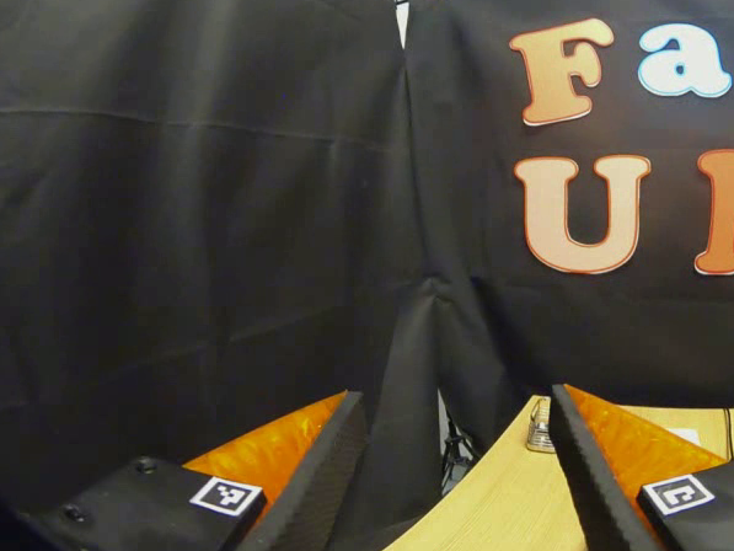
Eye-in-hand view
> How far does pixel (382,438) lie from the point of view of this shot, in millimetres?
About 984 millimetres from the camera.
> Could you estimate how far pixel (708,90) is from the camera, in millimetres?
Looks like 493 millimetres.
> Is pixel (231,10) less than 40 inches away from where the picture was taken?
yes
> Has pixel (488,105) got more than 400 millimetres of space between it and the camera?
yes
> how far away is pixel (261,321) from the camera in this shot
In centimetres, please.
Pixel (261,321) sits about 68.7 centimetres away.
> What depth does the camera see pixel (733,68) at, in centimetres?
I'd say 43.4 centimetres.
